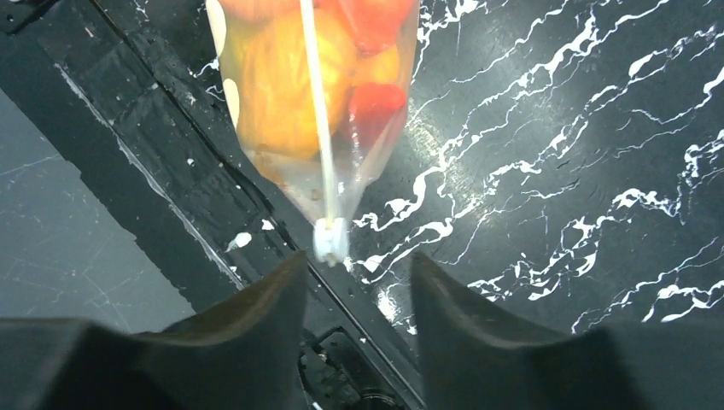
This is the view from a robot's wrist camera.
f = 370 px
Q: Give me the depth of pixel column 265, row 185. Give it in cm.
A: 36.4 cm or so.
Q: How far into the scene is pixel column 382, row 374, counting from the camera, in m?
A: Around 0.382 m.
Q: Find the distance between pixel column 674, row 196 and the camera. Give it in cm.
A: Roughly 35.9 cm.
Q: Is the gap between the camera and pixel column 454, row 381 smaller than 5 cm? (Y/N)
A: N.
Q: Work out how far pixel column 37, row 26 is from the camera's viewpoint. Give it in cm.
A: Roughly 34.3 cm.
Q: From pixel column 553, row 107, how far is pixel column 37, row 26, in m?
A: Looks like 0.490 m.
